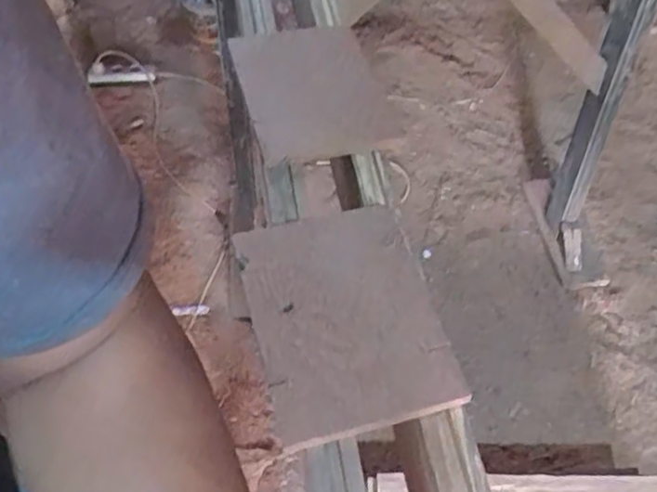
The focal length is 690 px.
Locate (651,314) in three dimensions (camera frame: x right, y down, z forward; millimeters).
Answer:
(702, 148, 1462)

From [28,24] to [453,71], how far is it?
183.1 centimetres

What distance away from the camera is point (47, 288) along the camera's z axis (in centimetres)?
26.5

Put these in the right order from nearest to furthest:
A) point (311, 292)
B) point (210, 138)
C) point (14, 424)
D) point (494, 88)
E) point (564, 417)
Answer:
1. point (14, 424)
2. point (311, 292)
3. point (564, 417)
4. point (494, 88)
5. point (210, 138)

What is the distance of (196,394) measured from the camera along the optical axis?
0.340 metres

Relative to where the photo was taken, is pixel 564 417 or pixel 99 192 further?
pixel 564 417

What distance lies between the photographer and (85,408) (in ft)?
1.045

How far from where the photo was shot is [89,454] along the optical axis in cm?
31.1

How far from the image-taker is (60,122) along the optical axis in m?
0.243

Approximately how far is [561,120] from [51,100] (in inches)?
71.40

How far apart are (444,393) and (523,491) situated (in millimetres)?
762

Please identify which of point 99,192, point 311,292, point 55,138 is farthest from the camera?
point 311,292

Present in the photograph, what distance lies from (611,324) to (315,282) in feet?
3.731

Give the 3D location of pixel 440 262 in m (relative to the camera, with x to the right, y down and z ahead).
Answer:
(0.264, 0.038, 1.612)

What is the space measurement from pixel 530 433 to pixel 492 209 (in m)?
0.549

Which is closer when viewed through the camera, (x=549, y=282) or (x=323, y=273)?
(x=323, y=273)

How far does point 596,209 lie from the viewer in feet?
5.520

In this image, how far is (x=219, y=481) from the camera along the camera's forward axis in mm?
324

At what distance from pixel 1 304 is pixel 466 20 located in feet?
6.481

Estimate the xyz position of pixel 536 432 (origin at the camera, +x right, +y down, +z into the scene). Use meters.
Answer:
(0.420, 0.376, 1.370)

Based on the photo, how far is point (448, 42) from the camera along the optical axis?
1.976m

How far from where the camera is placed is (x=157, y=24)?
7.009ft

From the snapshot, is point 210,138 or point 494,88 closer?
point 494,88
